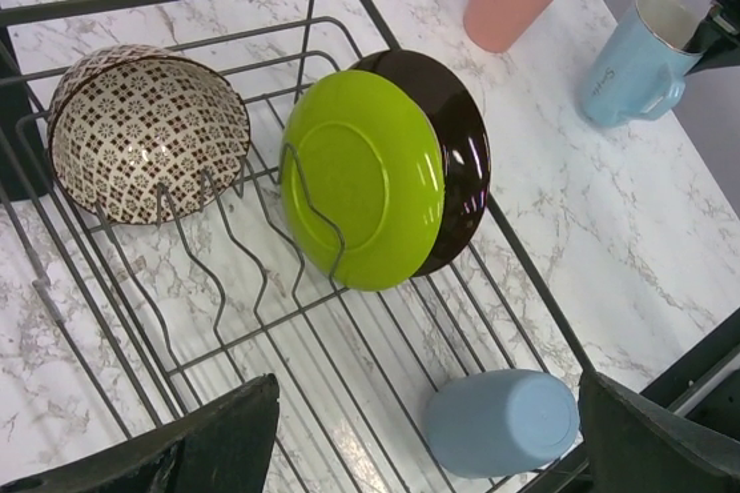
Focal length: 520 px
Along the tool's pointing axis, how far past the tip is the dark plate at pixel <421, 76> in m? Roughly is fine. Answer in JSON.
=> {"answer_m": 0.26}
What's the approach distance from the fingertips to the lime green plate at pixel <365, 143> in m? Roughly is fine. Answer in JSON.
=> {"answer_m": 0.22}
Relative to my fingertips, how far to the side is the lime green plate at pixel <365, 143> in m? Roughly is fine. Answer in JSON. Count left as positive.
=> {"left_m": 0.04}
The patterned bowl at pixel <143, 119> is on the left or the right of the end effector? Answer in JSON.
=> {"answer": "left"}
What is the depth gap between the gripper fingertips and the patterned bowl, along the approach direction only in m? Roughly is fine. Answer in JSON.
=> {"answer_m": 0.24}
